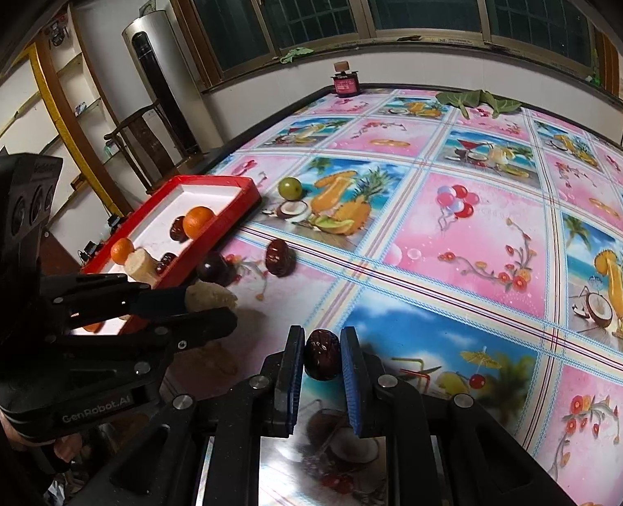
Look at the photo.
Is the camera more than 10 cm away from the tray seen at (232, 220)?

Yep.

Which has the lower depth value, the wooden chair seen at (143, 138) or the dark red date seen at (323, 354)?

The dark red date.

